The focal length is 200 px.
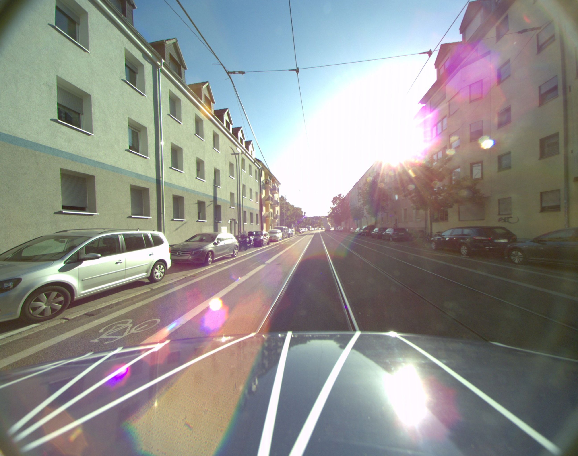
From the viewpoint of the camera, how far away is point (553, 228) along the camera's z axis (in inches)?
388

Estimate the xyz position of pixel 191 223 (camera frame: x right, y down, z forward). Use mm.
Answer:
(-6655, -464, 13648)

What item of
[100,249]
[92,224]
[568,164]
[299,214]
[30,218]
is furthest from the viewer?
[299,214]

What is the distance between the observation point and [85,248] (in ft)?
14.6

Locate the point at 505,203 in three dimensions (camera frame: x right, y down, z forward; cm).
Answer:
(1316, -161, 1237)

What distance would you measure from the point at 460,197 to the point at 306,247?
11.2 meters

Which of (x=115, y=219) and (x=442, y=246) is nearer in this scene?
(x=115, y=219)

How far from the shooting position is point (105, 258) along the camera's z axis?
192 inches

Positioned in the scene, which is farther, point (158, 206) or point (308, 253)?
point (308, 253)

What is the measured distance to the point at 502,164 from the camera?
12646 millimetres

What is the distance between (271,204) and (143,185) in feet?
96.9

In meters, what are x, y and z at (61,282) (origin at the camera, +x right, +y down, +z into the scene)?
(-4.39, 1.01, 3.90)

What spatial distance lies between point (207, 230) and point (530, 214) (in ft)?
65.2

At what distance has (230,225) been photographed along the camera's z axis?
20.8m

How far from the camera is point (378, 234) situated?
84.4 feet

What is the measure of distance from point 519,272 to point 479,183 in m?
9.32

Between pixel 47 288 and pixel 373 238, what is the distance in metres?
29.5

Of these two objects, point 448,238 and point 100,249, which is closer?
point 100,249

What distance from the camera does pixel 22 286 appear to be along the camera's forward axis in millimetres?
3411

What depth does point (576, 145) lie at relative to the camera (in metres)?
8.09

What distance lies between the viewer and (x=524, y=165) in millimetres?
11167

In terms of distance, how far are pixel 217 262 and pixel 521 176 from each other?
685 inches

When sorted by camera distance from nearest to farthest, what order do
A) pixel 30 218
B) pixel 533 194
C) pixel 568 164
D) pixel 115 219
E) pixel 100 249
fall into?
pixel 100 249
pixel 30 218
pixel 115 219
pixel 568 164
pixel 533 194
